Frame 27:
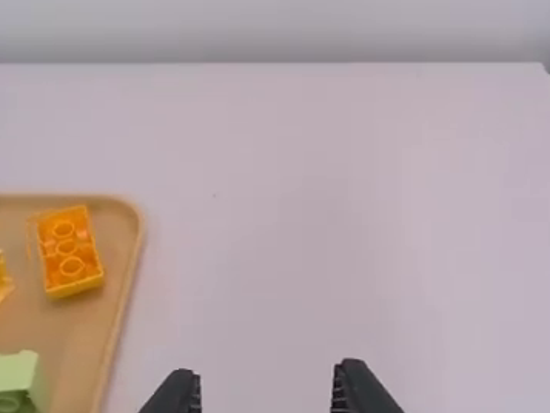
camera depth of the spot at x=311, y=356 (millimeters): 324
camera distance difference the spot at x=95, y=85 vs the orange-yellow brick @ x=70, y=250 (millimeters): 174
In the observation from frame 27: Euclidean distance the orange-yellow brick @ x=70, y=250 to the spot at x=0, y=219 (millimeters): 83
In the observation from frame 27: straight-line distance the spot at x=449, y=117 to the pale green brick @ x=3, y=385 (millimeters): 368
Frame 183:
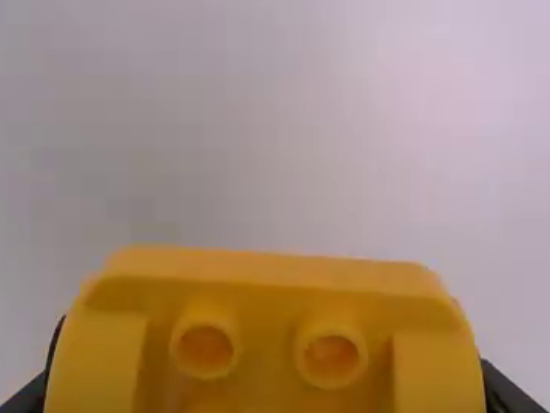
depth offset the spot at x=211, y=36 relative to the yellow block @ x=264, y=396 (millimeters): 122
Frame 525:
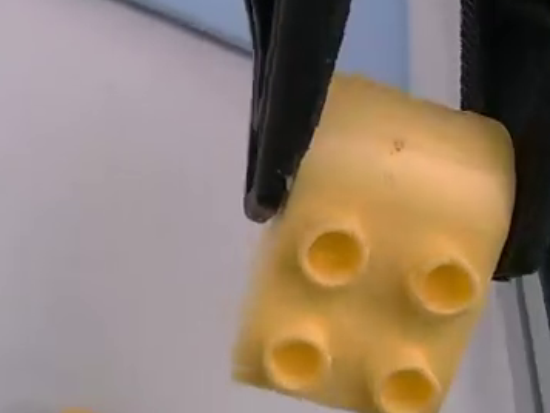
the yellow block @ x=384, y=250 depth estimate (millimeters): 81
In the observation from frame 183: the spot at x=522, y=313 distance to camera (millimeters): 224
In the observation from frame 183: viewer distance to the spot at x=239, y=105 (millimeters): 208
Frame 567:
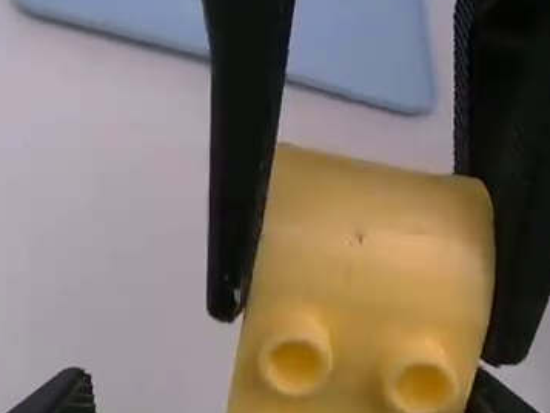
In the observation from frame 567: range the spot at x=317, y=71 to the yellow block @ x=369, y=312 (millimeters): 469
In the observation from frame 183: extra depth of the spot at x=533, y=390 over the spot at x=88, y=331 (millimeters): 156
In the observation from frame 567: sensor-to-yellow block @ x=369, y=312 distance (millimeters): 78
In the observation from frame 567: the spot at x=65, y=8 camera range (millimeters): 489
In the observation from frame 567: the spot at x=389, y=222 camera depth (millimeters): 80
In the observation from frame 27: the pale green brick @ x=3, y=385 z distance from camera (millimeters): 273
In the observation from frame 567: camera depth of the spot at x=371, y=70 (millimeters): 551
